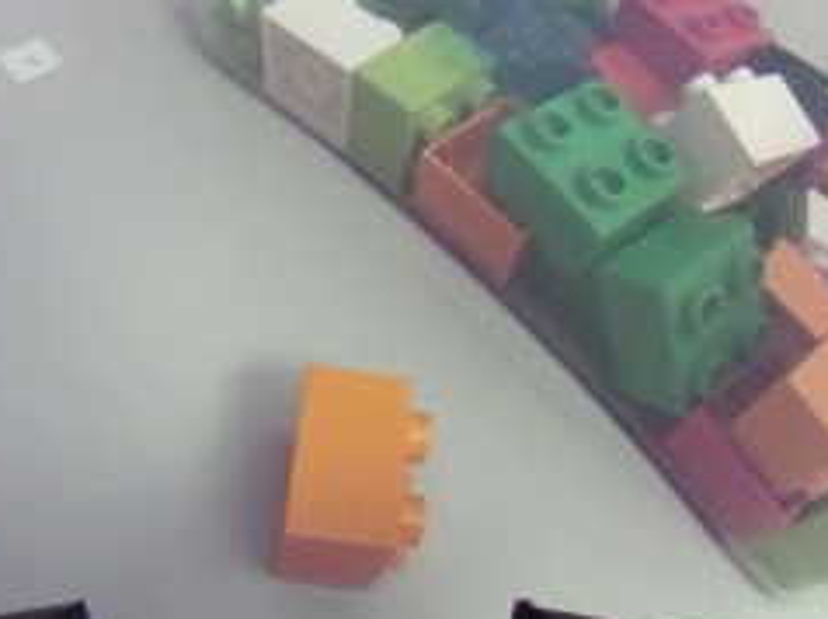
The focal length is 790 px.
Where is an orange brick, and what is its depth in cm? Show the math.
Location: (356, 474)
Endpoints: (286, 469), (414, 487)
Size in pixels = sqrt((414 - 286)**2 + (487 - 469)**2) = 129 px
True size ~ 2.2 cm
Depth = focal length * true size / size in pixels = 790 * 2.2 / 129 = 13.5 cm
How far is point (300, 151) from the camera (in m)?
0.201
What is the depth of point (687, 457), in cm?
15.6
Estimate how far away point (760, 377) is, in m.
0.123
